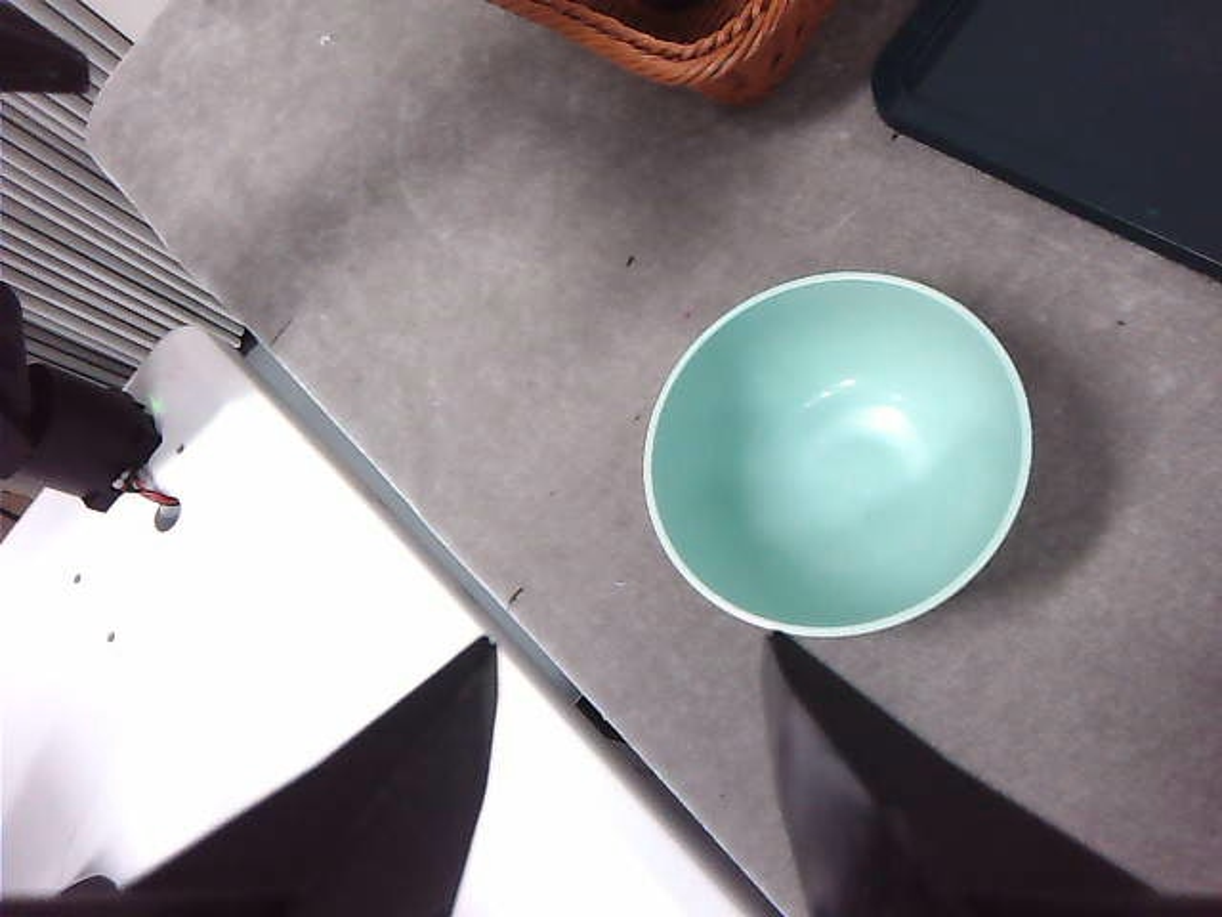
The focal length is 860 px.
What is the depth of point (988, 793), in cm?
8.0
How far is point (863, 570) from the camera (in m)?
0.30
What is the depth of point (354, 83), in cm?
51.0
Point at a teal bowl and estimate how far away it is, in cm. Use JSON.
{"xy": [837, 444], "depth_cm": 32.2}
